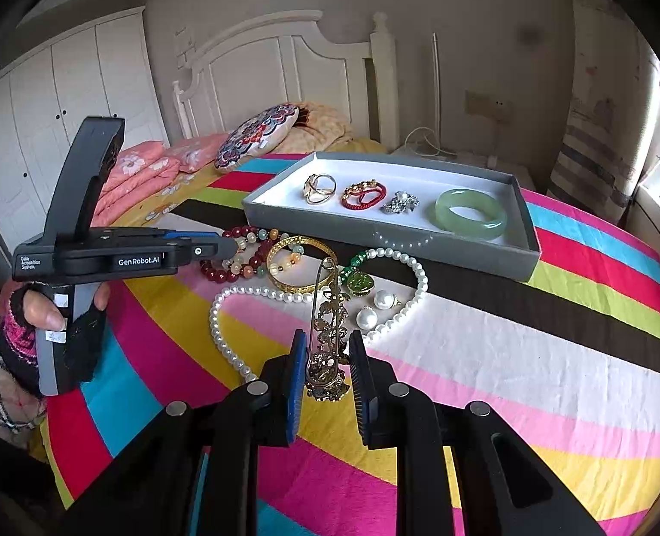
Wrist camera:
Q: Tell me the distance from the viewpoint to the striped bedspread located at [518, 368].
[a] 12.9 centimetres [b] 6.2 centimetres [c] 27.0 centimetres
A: a
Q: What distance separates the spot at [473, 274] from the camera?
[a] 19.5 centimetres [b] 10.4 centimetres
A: a
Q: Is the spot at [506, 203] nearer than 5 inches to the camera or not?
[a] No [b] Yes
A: a
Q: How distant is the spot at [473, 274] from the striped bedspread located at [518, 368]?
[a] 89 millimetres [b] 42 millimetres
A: a
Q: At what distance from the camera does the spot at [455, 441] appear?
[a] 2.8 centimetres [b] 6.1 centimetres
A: b
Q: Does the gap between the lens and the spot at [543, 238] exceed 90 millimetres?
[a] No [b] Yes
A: b
